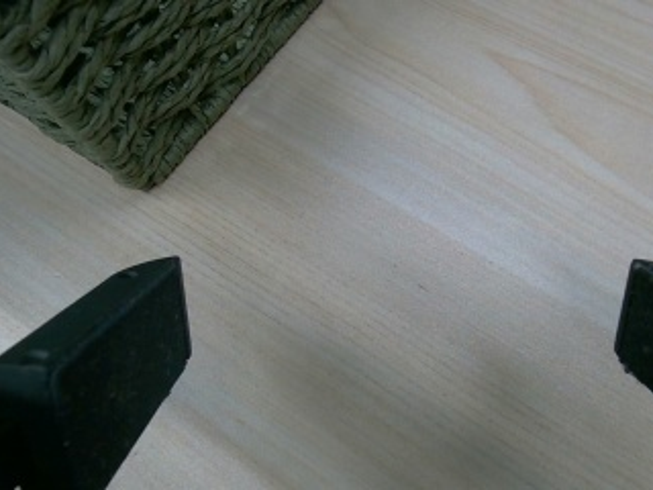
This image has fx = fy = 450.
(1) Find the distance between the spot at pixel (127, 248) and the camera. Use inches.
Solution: 5.4 in
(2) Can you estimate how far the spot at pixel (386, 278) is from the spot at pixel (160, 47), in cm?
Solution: 8.6 cm
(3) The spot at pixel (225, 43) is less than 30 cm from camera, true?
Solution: Yes
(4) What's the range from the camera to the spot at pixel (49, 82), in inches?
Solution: 3.7 in
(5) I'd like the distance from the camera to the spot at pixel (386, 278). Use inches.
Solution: 5.1 in
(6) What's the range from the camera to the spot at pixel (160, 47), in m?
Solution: 0.116 m
